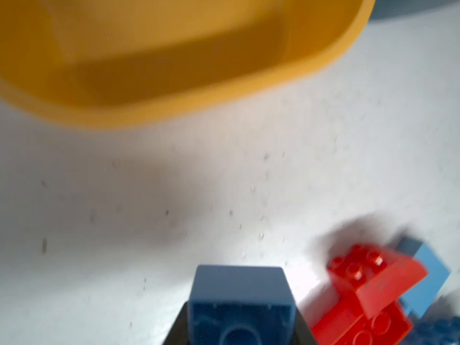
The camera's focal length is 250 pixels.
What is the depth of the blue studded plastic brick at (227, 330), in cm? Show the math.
True size ≈ 2.9 cm
Edges: (188, 330), (293, 330)
Apparent size = 293 - 188 = 105 px
Distance from the camera = focal length · true size / apparent size = 250 · 2.9 / 105 = 6.9 cm
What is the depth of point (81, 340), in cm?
14.0
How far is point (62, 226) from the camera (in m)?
0.14
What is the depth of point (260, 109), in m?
0.16
